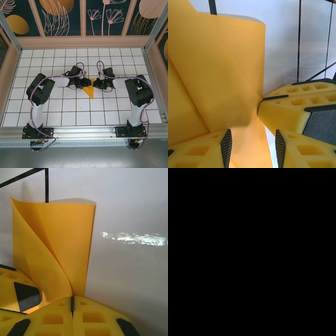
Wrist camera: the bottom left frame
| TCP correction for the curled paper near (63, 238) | 7 millimeters to the left, then 40 millimeters up. |
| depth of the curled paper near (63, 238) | 94 millimeters. |
